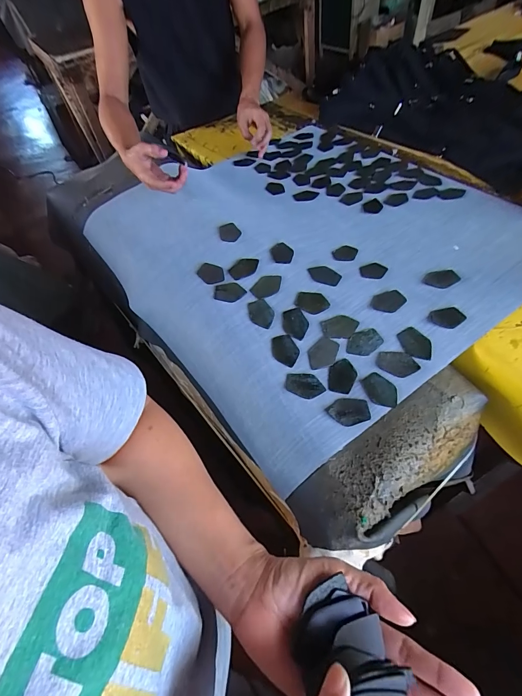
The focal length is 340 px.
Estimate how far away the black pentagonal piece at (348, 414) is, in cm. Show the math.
Edges: (326, 412), (370, 412)
Actual size ≈ 5.9 cm
Size in the image = 370 − 326 = 44 px
Distance = focal length × actual size / size in the image = 340 × 5.9 / 44 = 45.6 cm
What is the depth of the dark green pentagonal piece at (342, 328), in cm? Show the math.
Edges: (320, 324), (358, 324)
Actual size ≈ 5.8 cm
Size in the image = 358 − 320 = 38 px
Distance = focal length × actual size / size in the image = 340 × 5.8 / 38 = 51.9 cm
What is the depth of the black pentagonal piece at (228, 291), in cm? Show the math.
Edges: (214, 292), (246, 292)
Actual size ≈ 5.4 cm
Size in the image = 246 − 214 = 32 px
Distance = focal length × actual size / size in the image = 340 × 5.4 / 32 = 57.4 cm
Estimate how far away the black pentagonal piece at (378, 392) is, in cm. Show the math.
Edges: (362, 379), (396, 404)
Actual size ≈ 5.8 cm
Size in the image = √((396 − 362)² + (404 − 379)²) = 42 px
Distance = focal length × actual size / size in the image = 340 × 5.8 / 42 = 47.0 cm
